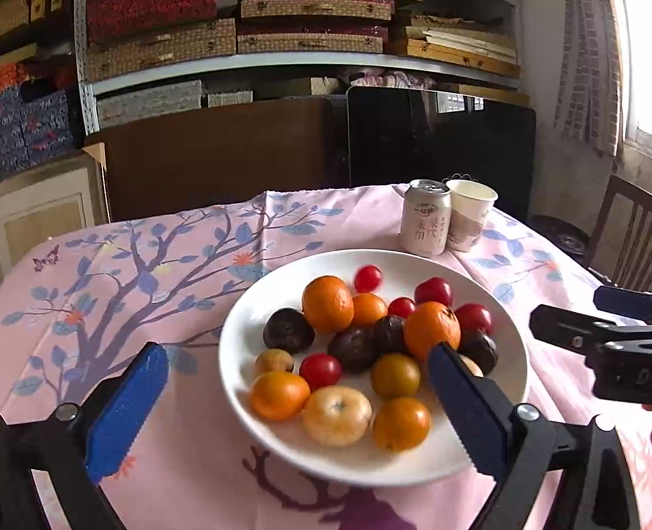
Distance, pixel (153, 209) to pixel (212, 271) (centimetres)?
Best guess: 79.1 centimetres.
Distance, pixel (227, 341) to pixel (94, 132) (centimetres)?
Best guess: 105.9 centimetres.
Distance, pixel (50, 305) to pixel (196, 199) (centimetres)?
Best guess: 79.1 centimetres.
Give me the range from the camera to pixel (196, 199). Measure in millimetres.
The camera is 1022 millimetres from pixel (196, 199).
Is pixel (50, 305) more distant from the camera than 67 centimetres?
Nope.
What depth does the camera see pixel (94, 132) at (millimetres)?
The camera is 816 millimetres from pixel (94, 132).
